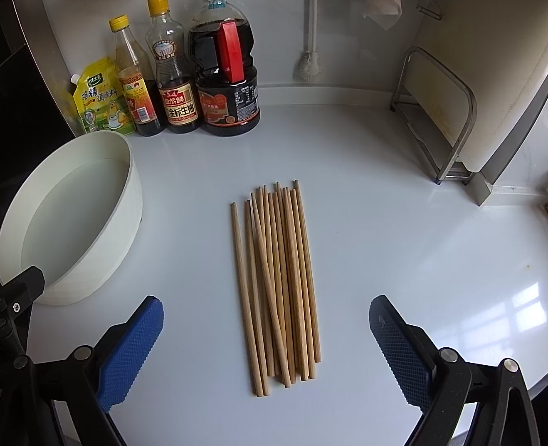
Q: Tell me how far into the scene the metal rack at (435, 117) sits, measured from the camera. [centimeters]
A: 34.2
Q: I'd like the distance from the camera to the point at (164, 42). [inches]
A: 11.1
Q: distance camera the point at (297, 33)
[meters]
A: 0.361
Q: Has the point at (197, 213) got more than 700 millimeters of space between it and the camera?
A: No.
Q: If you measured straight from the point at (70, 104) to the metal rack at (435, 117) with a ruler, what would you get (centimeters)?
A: 68.9
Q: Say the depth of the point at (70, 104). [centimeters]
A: 35.7
